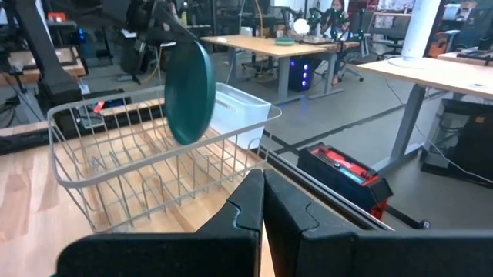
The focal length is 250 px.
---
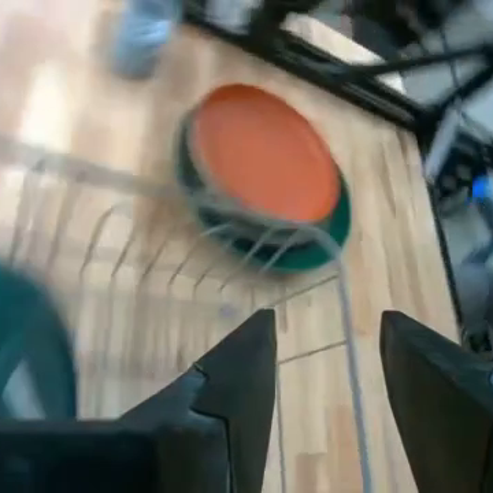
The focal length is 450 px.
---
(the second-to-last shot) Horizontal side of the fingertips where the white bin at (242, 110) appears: left
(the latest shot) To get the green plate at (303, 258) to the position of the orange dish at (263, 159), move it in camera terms 47 mm left, 115 mm up and 6 mm back.
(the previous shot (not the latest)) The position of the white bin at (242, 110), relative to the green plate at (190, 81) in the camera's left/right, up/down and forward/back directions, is 95 mm right, 49 mm down and 39 mm forward.
